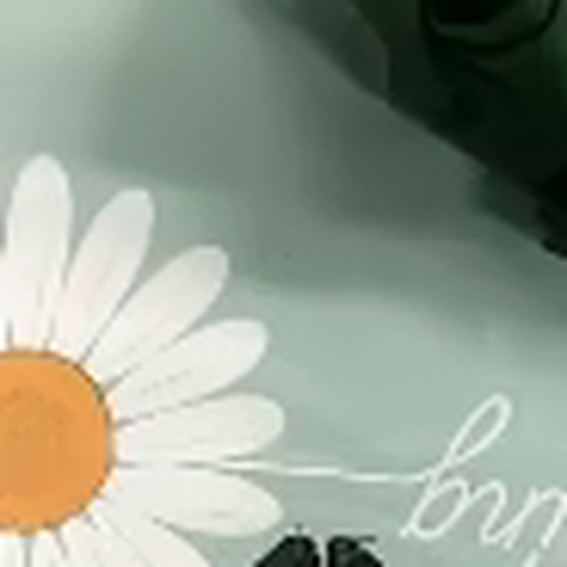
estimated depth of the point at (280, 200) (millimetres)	342
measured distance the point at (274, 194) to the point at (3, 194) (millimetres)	63
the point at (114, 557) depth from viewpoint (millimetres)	311
